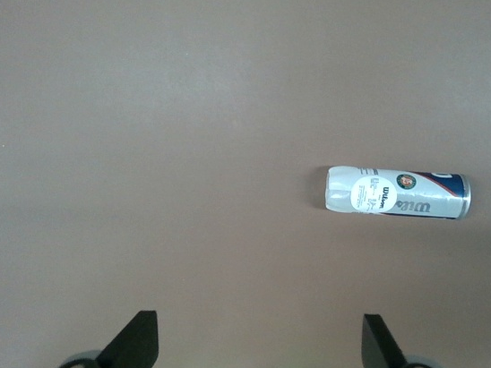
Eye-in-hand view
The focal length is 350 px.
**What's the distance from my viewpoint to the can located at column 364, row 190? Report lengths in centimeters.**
53.1 centimeters

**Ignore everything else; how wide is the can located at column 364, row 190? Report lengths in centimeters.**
7.0 centimeters

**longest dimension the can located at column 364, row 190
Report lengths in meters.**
0.218 meters

